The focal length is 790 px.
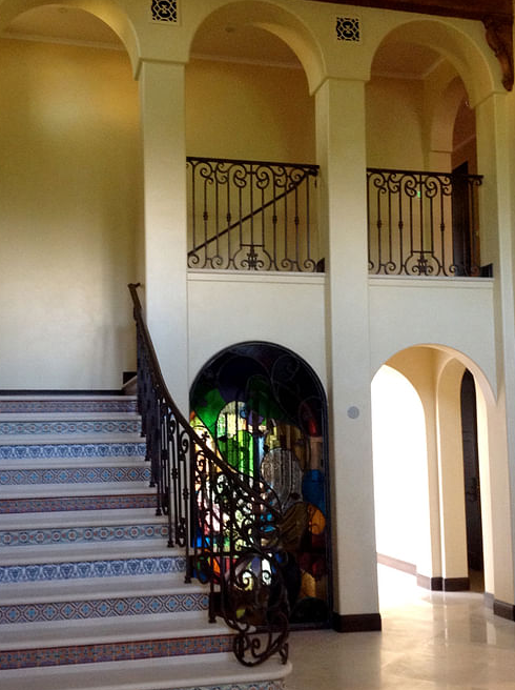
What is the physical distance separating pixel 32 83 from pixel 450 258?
5.45 m

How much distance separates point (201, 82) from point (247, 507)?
6.11 metres

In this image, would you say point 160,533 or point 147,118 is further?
point 147,118

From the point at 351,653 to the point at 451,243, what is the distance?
5.00 metres

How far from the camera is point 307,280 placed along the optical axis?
7414 millimetres

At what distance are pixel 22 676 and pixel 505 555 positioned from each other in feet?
16.3

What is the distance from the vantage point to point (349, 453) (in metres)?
7.22

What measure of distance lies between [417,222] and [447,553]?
3913mm

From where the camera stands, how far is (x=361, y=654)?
20.5 ft

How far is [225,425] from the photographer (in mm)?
7189

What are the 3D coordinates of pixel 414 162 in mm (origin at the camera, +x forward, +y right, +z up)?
(9645, 1895, 2201)

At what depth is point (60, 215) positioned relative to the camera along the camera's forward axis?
29.0 feet

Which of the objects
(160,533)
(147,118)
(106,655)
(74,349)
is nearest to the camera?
(106,655)

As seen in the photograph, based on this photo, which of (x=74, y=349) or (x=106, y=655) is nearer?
(x=106, y=655)

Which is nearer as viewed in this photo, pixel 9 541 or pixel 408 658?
pixel 9 541

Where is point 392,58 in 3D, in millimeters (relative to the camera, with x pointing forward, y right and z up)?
(9391, 1580, 3355)

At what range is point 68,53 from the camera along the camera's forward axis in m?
8.92

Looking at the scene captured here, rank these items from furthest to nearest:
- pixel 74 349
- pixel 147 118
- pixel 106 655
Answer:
1. pixel 74 349
2. pixel 147 118
3. pixel 106 655

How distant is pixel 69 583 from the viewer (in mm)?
4936

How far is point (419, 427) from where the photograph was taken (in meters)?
9.03

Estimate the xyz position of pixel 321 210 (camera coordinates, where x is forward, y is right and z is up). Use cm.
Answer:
(765, 61, 129)

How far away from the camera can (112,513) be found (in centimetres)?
553

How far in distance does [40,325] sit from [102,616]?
4.53m
